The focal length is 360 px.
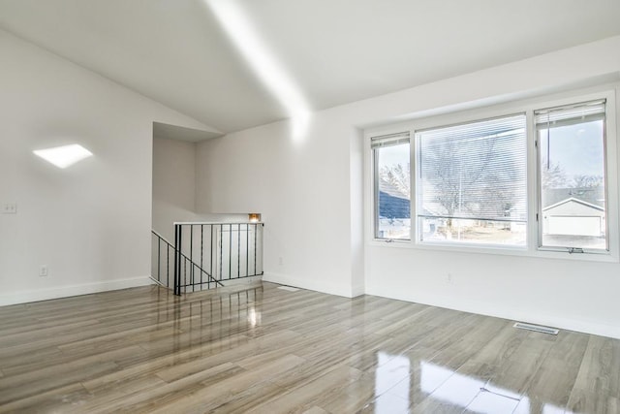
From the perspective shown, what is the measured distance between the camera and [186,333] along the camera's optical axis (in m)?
3.31

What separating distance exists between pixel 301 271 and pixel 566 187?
3384mm

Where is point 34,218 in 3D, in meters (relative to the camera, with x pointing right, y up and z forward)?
(-3.43, -0.14, 4.50)

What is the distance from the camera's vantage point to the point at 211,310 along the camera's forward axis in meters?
4.09

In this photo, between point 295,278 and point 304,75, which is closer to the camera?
point 304,75

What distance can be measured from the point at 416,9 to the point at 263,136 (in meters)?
3.36

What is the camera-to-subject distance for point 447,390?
2250mm

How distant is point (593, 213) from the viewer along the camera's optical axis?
3.37m

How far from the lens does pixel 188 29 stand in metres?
3.77

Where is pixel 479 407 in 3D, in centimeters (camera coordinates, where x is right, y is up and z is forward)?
(96, -114, 205)

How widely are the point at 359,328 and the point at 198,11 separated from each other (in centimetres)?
341

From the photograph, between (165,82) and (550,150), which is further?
(165,82)

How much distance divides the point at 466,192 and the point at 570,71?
1.50 m

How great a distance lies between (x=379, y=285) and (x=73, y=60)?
5.03 meters

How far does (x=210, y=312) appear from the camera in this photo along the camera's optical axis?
13.2 ft

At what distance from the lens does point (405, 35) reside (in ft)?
10.8

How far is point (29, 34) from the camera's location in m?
4.34

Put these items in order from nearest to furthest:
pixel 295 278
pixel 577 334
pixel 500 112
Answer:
pixel 577 334 < pixel 500 112 < pixel 295 278

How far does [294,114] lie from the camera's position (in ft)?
17.5

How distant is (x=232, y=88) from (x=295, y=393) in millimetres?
3913

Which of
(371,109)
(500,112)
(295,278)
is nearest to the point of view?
(500,112)

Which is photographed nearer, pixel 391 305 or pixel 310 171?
pixel 391 305

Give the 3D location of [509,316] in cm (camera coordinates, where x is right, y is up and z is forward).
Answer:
(204, -112, 371)
